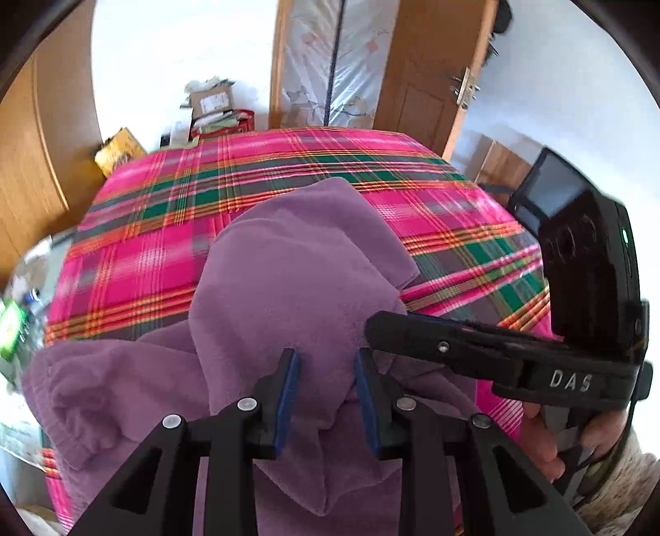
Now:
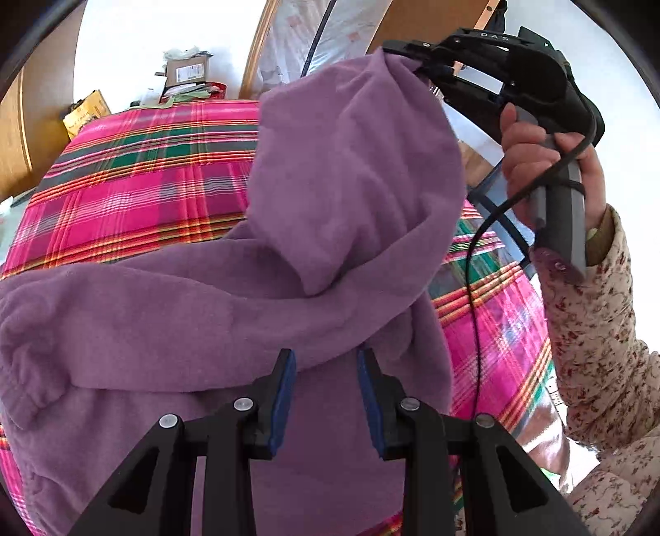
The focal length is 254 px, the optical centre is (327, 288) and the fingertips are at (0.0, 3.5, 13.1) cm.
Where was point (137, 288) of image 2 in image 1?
[173, 361]
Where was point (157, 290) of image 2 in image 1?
[191, 363]
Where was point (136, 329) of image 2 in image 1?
[175, 392]
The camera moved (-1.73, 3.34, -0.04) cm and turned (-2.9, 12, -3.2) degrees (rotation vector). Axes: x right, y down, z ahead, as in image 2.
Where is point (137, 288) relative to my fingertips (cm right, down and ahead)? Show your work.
Same point in image 1: (173, 361)
Lens distortion: too large to triangulate
Depth by eye ≈ 12.2 cm
Right of the camera ≈ -11.6 cm
Down from the camera ≈ 0.0 cm
Offset = (right, down, depth) - fingertips = (-11.6, 0.0, 12.2) - (0.0, 3.5, 13.1) = (-11.6, -3.5, -0.9) cm
Would the fingertips close on that exact spot? no
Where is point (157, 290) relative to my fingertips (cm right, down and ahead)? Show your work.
Same point in image 1: (191, 363)
Lens distortion: too large to triangulate
Depth by eye ≈ 12.9 cm
Right of the camera ≈ -10.3 cm
Down from the camera ≈ 0.1 cm
Offset = (right, down, depth) - fingertips = (-10.3, 0.1, 12.9) - (0.0, 3.5, 13.1) = (-10.3, -3.4, -0.2) cm
Would the fingertips close on that exact spot? no
